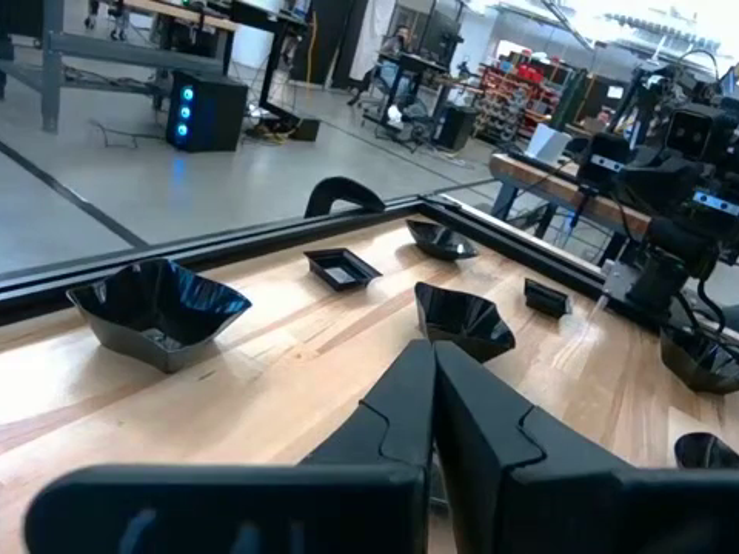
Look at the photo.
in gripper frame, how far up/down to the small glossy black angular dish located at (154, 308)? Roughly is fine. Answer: down 8 centimeters
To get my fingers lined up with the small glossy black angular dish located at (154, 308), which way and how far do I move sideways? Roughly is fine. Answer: left 18 centimeters
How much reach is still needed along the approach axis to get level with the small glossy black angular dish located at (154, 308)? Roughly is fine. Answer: 23 centimeters
